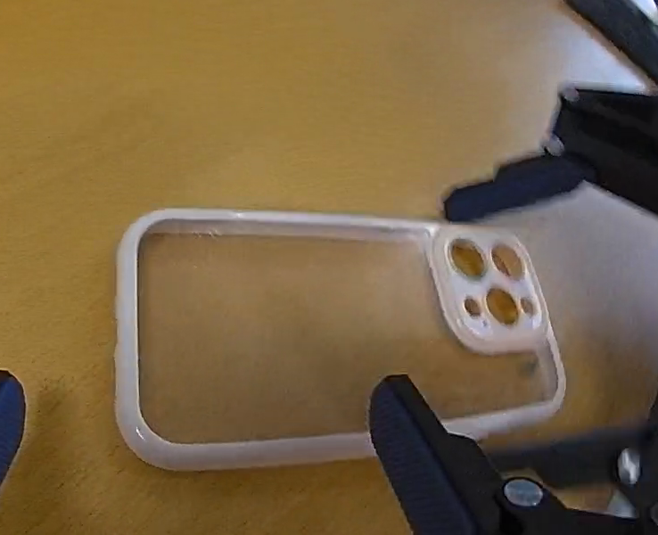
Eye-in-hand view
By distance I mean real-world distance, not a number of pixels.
Query: Measure the straight-line distance from the point at (3, 251) to the point at (228, 39). Tell me briefly.
Result: Somewhere around 0.13 metres.
Query: Please tell me the depth of the point at (423, 0) as seen from the camera. Tell me briefly.
Result: Approximately 0.30 metres.
Query: How far away from the viewer does the point at (637, 188) sit? Tell me briefly.
Result: The camera is 0.18 metres from the point at (637, 188).
Query: Could you estimate how far the point at (185, 152) is from the camera? Tell me briefly.
Result: 0.18 metres from the camera.
Query: Depth reading at the point at (465, 28)? Tell me briefly.
Result: About 0.30 metres.
Query: Between the point at (3, 251) and the point at (632, 287), which is nearer the lens? Tell me briefly.
Result: The point at (3, 251) is closer.
Query: What's the camera depth reading for the point at (228, 39)? Tell me briefly.
Result: Close to 0.22 metres.
